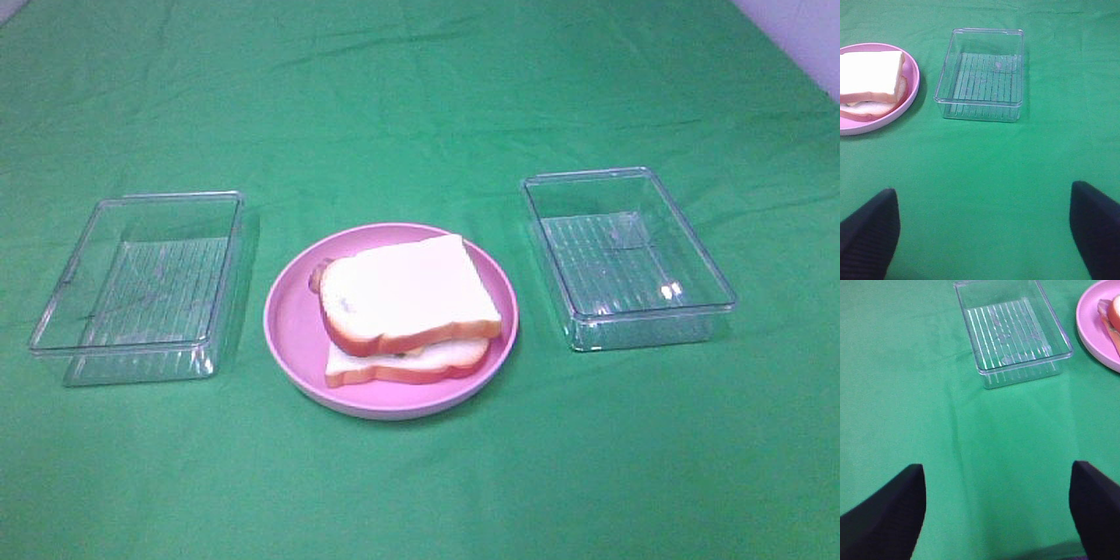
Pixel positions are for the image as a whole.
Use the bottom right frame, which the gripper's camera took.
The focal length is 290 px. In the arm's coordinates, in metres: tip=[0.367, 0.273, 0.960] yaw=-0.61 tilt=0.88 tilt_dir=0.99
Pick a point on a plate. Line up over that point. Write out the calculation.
Plate: pixel (1085, 321)
Where the gripper would land: (996, 537)
Gap right in the image ≈ 0.141 m
Gap up in the image ≈ 0.320 m
Image right, in the arm's axes = (cos(yaw), sin(yaw)) = (cos(-0.61), sin(-0.61)) = (0.820, -0.573)
Image up, in the arm's axes = (-sin(yaw), cos(yaw)) = (0.573, 0.820)
Move = gap right × image right + gap up × image up = 0.141 × (0.820, -0.573) + 0.320 × (0.573, 0.820) = (0.299, 0.182) m
New position = tip + move = (0.367, 0.273) + (0.299, 0.182) = (0.666, 0.455) m
Distance to move = √(0.299² + 0.182²) = 0.350 m
Already lined up (within 0.02 m)? 0.350 ≥ 0.02, so no
